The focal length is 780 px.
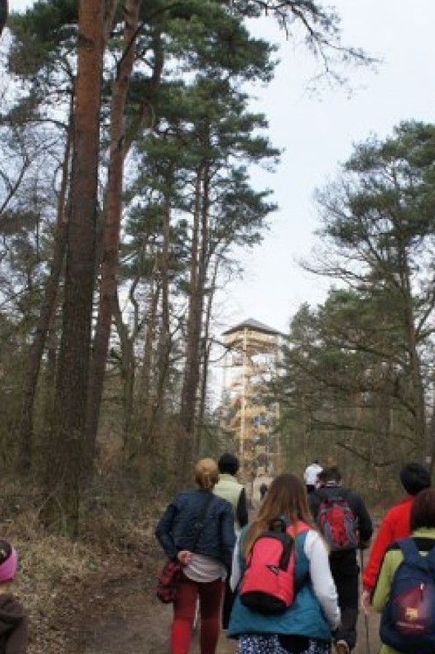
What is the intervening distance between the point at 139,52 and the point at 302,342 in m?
12.6

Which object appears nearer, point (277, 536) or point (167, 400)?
point (277, 536)

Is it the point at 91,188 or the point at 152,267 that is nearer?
the point at 91,188

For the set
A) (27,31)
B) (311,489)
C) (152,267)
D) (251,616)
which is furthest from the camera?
(152,267)

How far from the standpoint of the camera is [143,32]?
1650 centimetres

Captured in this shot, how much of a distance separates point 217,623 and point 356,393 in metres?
19.0

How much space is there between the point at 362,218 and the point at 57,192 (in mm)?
9259

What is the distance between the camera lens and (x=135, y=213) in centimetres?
2582

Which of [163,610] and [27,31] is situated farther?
[27,31]

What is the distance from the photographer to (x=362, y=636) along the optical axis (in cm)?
841

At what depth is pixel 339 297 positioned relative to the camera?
2826cm

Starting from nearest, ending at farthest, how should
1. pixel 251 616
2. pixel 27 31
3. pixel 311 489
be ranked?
1. pixel 251 616
2. pixel 311 489
3. pixel 27 31

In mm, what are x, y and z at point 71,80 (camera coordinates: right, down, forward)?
(-3272, -5543, 17969)

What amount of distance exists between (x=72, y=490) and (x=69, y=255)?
9.85 ft

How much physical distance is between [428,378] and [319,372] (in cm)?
557

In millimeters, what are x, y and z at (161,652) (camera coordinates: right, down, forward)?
(-516, 3007, 7173)

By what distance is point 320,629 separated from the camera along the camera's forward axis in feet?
12.8

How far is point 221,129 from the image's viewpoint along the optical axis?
23494 millimetres

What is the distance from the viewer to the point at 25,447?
1499 cm

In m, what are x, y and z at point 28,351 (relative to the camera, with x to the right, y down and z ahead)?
(-4.03, 0.54, 16.92)

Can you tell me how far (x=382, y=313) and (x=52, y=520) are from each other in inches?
683

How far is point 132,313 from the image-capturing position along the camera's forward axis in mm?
29643

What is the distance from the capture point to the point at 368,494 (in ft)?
93.5
